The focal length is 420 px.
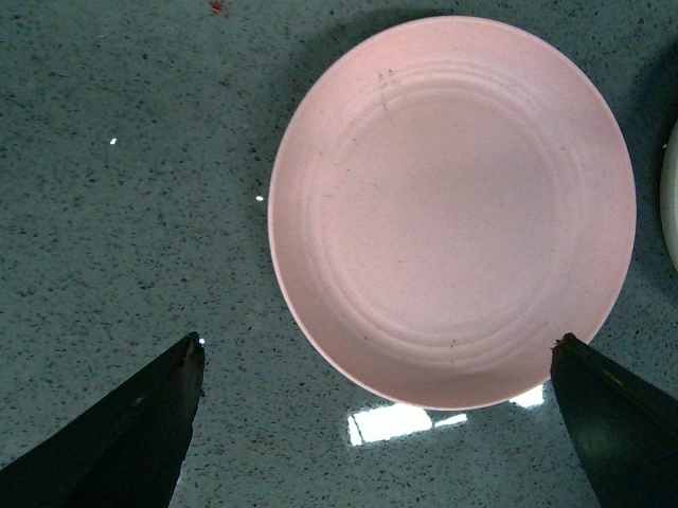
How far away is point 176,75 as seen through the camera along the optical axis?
0.772 feet

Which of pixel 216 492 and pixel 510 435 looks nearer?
pixel 216 492

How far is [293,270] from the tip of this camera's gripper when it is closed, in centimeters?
13.2

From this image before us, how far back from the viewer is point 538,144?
268 mm

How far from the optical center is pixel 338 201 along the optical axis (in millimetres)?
248

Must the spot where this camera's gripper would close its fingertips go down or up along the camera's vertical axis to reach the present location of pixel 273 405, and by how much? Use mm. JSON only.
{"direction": "down", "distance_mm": 65}

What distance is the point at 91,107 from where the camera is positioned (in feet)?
0.750

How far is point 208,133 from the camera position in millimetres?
239

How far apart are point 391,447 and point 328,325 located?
9.2cm

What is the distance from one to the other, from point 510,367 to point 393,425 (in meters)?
0.081

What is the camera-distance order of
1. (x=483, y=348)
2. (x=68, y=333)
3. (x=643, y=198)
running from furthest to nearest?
1. (x=643, y=198)
2. (x=483, y=348)
3. (x=68, y=333)

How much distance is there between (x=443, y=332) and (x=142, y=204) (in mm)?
192

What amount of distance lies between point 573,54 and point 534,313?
17.3 centimetres

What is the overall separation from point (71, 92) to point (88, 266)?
95 mm

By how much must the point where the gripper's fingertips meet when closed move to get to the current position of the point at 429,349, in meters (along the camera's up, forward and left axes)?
(-0.034, 0.159, -0.047)

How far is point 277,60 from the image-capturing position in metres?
0.243

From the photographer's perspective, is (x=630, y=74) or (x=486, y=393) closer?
(x=486, y=393)

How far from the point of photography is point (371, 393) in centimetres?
26.0

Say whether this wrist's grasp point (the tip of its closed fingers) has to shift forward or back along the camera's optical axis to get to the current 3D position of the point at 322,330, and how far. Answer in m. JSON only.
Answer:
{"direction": "forward", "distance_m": 0.131}

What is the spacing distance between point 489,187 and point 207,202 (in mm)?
172

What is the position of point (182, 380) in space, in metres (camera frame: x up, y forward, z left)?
(-0.025, 0.087, 0.032)

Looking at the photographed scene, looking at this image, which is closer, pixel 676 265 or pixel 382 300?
pixel 382 300

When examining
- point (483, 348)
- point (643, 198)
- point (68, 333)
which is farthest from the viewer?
point (643, 198)

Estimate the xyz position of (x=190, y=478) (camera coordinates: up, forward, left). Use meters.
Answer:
(-0.128, 0.244, 0.086)

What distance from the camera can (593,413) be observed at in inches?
3.38

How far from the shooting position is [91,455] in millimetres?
63

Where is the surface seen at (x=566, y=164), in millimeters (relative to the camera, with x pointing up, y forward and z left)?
(61, 269, -146)
